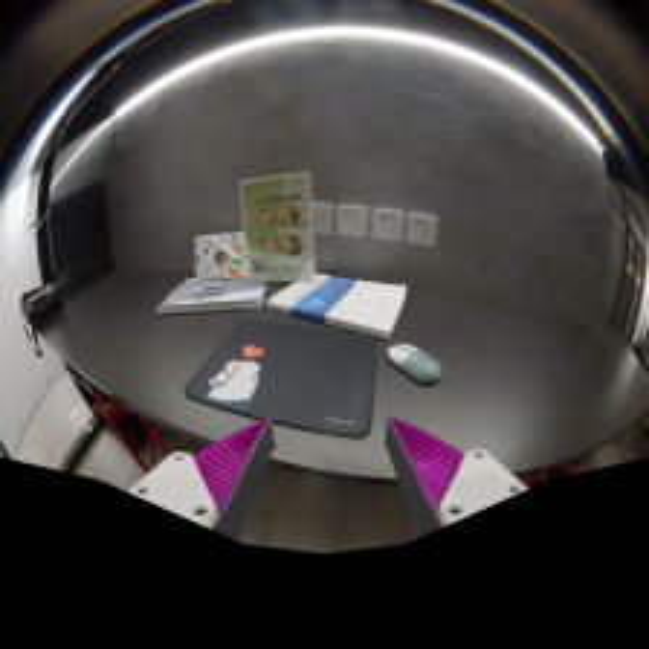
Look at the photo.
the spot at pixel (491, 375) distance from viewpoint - 41.4 cm
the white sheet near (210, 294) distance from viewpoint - 65.5 cm
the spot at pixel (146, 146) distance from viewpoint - 62.8 cm
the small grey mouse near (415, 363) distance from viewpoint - 41.1 cm
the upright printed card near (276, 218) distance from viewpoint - 65.2 cm
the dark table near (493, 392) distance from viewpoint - 37.3 cm
